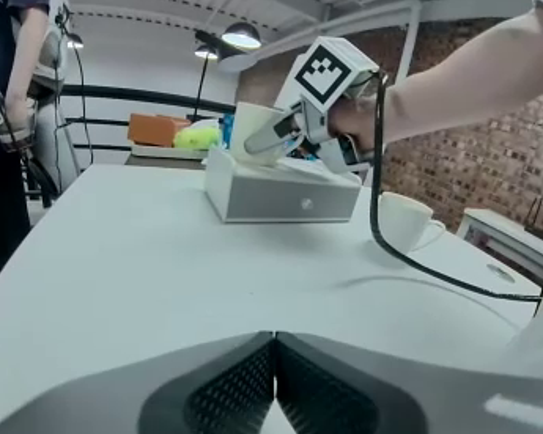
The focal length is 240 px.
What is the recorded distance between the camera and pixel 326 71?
9.49 inches

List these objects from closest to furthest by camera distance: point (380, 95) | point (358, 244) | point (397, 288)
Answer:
point (380, 95), point (397, 288), point (358, 244)

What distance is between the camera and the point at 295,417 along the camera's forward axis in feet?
0.286

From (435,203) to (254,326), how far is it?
2291mm

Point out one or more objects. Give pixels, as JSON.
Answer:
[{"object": "thin black cable", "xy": [450, 280]}]

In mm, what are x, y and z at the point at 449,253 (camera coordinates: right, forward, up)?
(342, 394, -72)

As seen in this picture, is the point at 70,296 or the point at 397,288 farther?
the point at 397,288

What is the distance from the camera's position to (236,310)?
0.182 meters

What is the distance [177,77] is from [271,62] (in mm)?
2078

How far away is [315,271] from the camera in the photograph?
25.9cm

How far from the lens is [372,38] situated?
240.5 centimetres

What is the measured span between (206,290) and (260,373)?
11.7 cm

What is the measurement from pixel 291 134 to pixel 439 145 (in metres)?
2.196

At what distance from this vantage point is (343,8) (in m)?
2.735

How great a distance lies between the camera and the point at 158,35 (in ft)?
13.329

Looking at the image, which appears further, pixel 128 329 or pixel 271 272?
pixel 271 272

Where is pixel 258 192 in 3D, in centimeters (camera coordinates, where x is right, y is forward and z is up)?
(-1.7, 31.9, 3.3)

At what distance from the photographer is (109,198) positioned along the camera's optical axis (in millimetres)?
309
